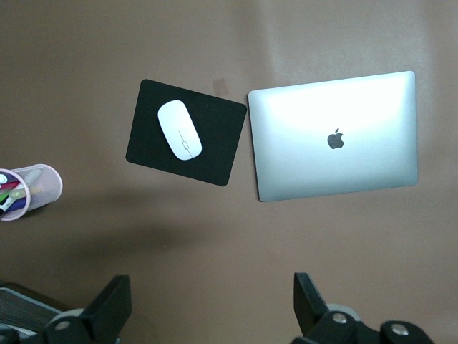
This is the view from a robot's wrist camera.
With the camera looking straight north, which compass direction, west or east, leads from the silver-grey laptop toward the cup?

west

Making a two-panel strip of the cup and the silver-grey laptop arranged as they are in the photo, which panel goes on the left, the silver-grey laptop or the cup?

the cup

